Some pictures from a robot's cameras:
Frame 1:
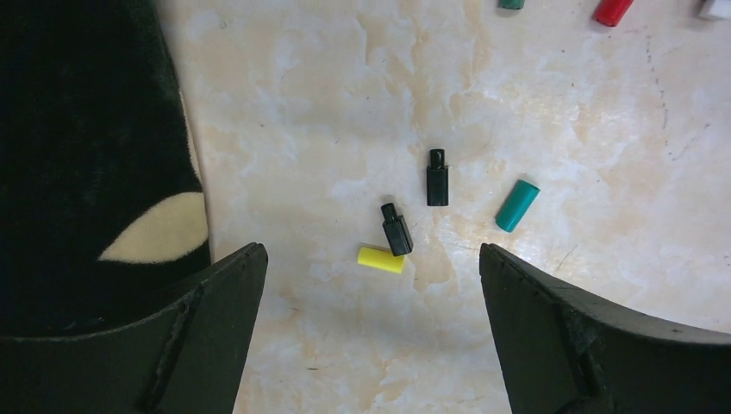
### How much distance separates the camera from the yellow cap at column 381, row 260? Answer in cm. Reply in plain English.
It's 24.7 centimetres away.

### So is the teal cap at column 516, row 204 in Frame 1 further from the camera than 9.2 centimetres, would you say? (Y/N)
Y

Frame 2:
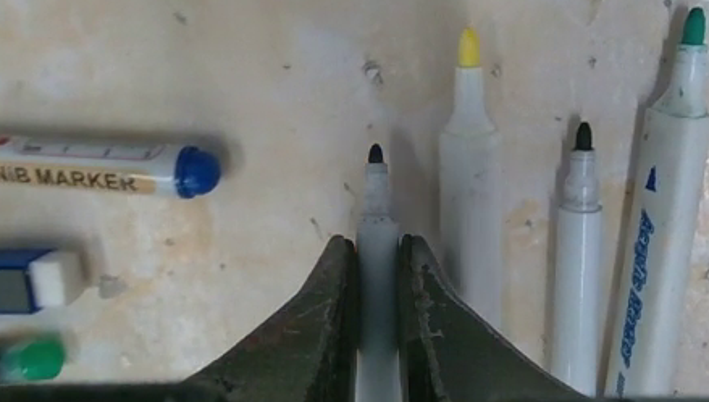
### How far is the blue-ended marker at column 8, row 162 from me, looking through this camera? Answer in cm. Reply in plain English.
About 15.9 centimetres.

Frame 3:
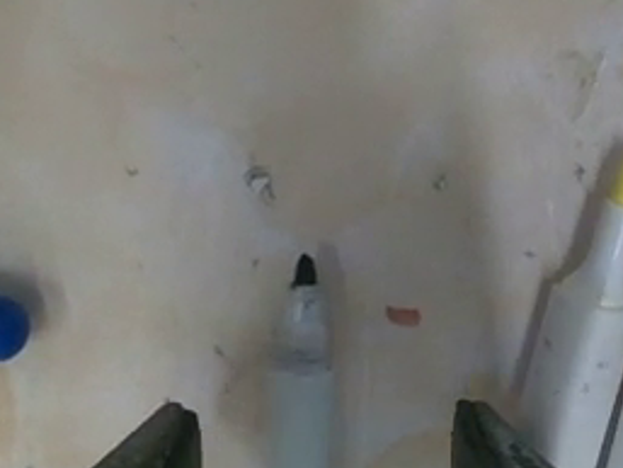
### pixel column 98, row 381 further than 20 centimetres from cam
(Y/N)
N

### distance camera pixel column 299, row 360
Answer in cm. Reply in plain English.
Pixel column 299, row 360 sits about 15.3 centimetres away.

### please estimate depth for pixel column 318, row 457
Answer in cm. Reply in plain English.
Pixel column 318, row 457 sits about 15.5 centimetres away.

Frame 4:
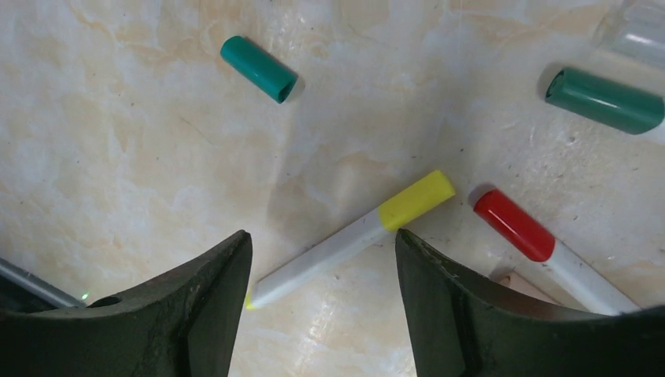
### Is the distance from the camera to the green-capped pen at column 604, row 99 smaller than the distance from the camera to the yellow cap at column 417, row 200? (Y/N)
Y

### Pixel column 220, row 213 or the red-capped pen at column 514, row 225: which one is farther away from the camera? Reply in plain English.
The farther one is pixel column 220, row 213.

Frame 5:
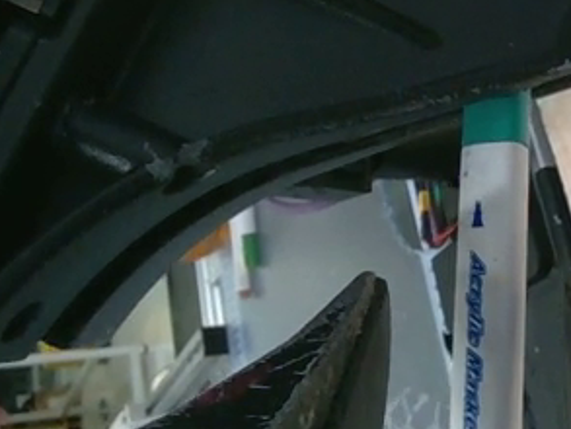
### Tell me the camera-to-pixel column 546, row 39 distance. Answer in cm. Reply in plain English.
13.7 centimetres, roughly.

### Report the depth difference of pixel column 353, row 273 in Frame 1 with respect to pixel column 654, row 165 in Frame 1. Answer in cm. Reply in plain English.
Around 5.9 centimetres deeper.

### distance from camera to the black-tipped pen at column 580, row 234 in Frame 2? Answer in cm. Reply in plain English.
14.4 centimetres, roughly.

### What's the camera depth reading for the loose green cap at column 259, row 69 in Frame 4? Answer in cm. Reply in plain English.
Maybe 13.4 centimetres.

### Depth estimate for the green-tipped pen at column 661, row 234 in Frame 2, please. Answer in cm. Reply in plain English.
The camera is 13.6 centimetres from the green-tipped pen at column 661, row 234 in Frame 2.

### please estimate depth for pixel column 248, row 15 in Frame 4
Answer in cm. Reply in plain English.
I'd estimate 13.7 centimetres.

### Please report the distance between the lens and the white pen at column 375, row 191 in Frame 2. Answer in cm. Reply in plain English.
The camera is 14.6 centimetres from the white pen at column 375, row 191 in Frame 2.

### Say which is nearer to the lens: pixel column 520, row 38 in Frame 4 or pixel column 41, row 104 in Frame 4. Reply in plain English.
Pixel column 520, row 38 in Frame 4, by the look of it.

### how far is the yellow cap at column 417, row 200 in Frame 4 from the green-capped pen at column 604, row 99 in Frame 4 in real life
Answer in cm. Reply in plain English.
Estimated: 6.8 centimetres.

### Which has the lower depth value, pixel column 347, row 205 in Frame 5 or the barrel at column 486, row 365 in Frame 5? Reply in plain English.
The nearer one is the barrel at column 486, row 365 in Frame 5.

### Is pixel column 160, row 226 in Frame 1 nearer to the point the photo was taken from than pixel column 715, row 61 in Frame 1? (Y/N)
N

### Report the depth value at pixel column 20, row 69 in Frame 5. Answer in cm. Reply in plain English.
Its depth is about 13.3 centimetres.

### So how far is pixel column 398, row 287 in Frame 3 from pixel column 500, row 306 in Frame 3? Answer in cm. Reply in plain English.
~1.5 centimetres

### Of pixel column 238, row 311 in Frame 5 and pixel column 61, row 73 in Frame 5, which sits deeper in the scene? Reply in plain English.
Pixel column 238, row 311 in Frame 5 is further.

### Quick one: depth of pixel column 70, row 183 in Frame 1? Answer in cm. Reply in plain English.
Depth: 18.8 centimetres.

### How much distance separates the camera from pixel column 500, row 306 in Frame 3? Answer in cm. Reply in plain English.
Around 15.0 centimetres.

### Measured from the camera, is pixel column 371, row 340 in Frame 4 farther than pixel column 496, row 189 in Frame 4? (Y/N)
Y

